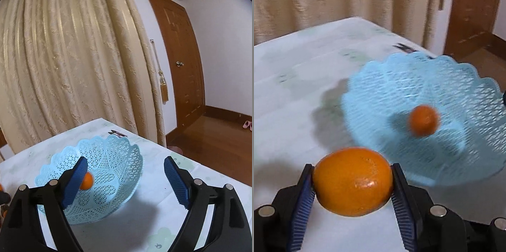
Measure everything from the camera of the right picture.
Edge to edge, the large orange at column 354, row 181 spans thirty-nine millimetres.
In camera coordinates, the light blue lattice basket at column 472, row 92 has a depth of two hundred eighty-five millimetres.
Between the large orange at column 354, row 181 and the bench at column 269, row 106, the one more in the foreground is the large orange.
